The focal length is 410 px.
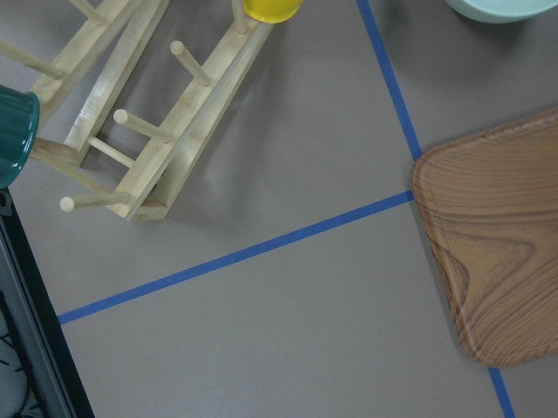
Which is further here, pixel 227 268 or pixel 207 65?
pixel 227 268

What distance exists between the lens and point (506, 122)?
1.243ft

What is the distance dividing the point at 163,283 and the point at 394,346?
0.235 meters

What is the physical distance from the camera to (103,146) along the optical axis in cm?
39.7

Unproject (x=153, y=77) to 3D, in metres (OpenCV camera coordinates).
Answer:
(-0.126, -0.134, 0.403)

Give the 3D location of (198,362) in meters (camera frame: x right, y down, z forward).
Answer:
(-0.081, 0.152, 0.407)

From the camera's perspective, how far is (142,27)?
0.384 m

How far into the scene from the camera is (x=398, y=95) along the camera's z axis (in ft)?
1.267

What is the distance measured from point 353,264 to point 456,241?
0.316 ft

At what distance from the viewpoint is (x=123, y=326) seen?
0.411 metres

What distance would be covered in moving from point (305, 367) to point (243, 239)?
140 mm

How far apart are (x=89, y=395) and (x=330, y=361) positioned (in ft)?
0.816

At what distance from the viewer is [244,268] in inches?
15.80

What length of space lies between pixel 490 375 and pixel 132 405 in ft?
1.161

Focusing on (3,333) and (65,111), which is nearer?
(65,111)

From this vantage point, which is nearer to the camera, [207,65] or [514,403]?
[207,65]

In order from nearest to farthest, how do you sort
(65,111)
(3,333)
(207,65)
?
(207,65), (65,111), (3,333)

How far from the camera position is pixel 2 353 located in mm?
1170

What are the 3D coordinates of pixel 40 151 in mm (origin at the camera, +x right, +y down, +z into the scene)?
(-198, -50, 336)

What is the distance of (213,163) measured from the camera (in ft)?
1.315

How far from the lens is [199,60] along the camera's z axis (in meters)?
0.399

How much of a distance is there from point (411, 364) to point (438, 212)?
149mm

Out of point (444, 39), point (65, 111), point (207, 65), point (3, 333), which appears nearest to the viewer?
point (207, 65)
